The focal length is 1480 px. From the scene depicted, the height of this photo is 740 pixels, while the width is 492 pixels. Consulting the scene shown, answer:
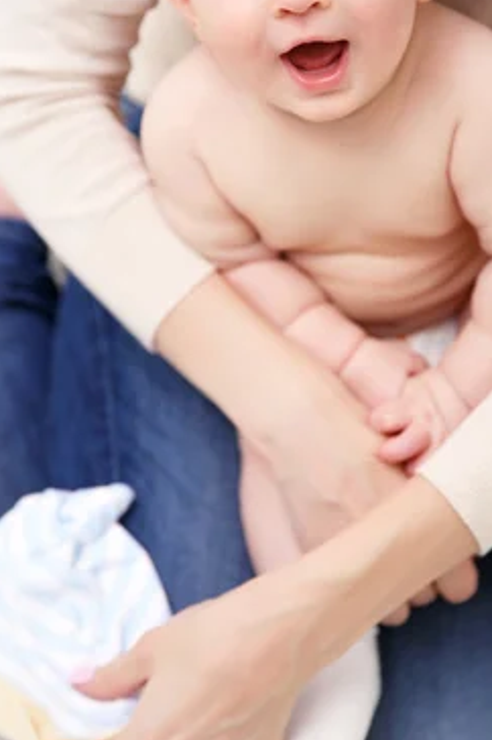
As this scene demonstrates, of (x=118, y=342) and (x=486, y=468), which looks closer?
(x=486, y=468)

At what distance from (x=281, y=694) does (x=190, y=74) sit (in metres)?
0.37

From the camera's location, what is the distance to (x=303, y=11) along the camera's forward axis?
76 cm

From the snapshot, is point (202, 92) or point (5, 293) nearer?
point (202, 92)

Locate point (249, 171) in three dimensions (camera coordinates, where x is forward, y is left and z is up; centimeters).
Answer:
(88, 0, 12)

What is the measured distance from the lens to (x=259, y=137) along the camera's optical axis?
0.87 m

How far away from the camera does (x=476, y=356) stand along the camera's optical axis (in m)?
0.89

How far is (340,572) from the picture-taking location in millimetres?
841

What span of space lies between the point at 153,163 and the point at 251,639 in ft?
0.97

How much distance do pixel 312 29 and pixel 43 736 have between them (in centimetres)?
44

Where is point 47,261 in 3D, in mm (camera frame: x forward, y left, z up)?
(1173, 157, 86)

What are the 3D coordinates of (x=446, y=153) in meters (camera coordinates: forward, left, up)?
(0.85, -0.12, 0.13)

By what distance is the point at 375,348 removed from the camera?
3.04 feet

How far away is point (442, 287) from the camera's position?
3.06 feet

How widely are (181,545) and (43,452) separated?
0.13 meters

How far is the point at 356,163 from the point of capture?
0.87m

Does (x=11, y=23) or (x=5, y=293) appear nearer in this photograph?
(x=11, y=23)

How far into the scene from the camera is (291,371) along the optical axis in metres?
0.89

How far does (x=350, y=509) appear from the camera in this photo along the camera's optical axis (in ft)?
2.92

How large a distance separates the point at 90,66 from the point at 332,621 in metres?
0.37

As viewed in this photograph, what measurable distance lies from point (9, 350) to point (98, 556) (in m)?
0.19
